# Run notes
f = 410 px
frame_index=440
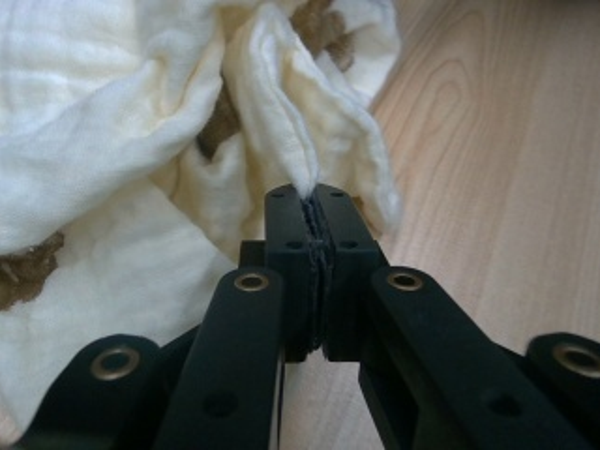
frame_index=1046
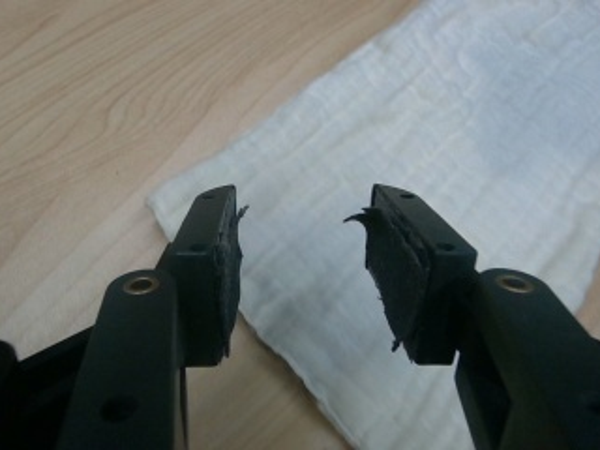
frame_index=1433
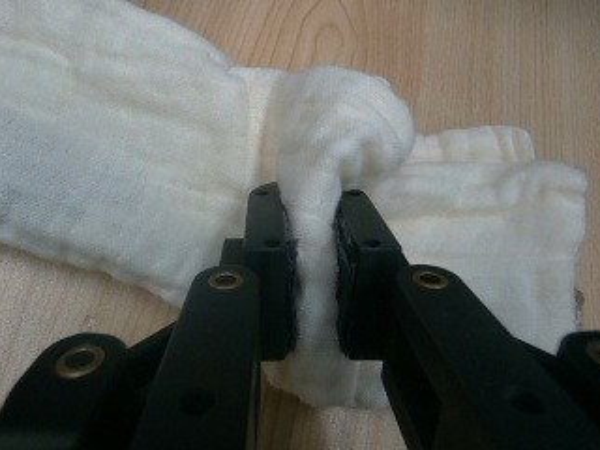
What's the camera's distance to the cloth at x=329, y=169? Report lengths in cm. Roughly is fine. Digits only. 10
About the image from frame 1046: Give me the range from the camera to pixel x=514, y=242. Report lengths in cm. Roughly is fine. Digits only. 17
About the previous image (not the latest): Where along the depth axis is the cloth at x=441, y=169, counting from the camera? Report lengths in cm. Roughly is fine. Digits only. 18
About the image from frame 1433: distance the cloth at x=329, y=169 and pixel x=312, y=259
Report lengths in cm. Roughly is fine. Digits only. 2
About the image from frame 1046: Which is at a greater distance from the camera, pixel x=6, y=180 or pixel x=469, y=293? pixel x=6, y=180
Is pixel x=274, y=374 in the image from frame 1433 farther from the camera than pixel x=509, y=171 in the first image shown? No.
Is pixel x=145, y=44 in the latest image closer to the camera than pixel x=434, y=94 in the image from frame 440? Yes.
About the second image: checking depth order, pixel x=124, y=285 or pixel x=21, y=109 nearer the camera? pixel x=124, y=285
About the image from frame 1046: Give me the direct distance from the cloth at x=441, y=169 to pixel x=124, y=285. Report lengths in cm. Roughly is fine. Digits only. 15
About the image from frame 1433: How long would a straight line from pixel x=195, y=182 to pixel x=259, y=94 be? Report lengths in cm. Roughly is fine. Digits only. 3
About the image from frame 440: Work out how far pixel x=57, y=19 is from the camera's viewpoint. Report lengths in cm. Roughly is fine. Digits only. 10
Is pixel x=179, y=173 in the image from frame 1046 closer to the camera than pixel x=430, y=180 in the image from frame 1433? No.
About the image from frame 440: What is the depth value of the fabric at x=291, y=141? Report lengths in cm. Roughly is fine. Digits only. 11
